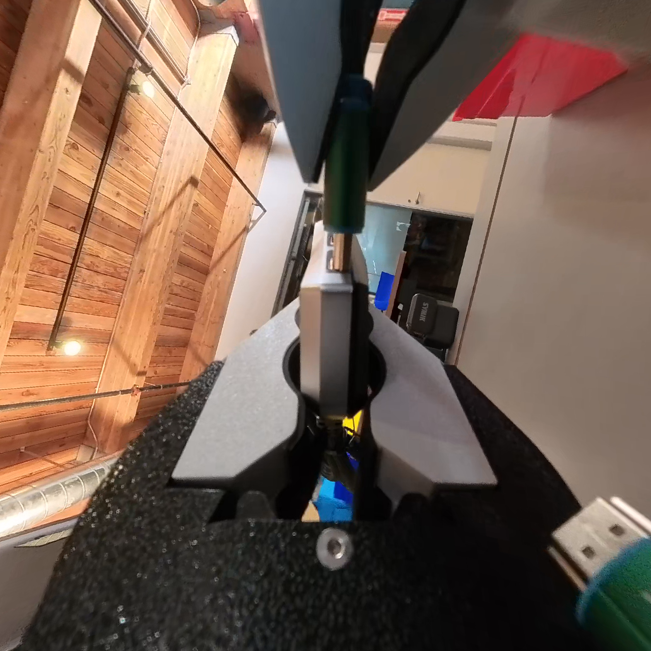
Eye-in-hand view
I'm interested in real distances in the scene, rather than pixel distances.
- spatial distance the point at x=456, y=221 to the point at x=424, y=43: 4.48 m
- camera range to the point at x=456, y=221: 4.01 m
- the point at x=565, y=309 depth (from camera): 0.22 m
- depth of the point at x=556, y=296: 0.23 m
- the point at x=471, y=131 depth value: 3.98 m
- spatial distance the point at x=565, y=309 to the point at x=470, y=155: 4.71 m
